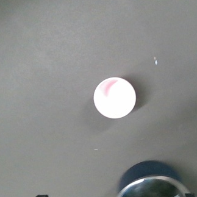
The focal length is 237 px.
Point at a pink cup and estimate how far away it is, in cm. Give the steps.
Location: (114, 97)
Endpoints: (93, 97), (136, 97)
Size in the image = 136 − 93 = 43 px
Physical size ≈ 8.3 cm
Distance from the camera = focal length × physical size ÷ size in the image = 237 × 8.3 ÷ 43 = 45.7 cm
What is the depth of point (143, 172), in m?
0.515
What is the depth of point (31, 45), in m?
0.484
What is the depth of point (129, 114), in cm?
53.0
